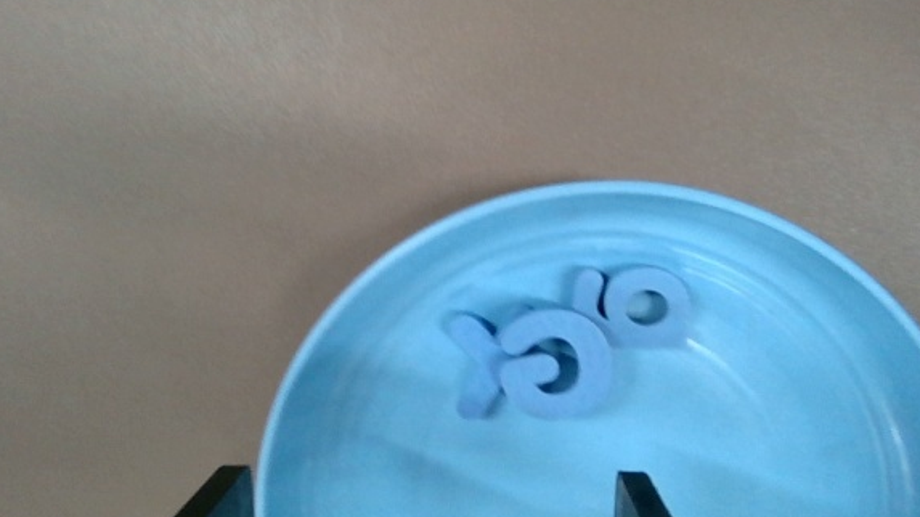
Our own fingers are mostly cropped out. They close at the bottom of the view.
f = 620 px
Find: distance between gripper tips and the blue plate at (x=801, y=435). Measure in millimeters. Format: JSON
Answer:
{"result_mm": 105}
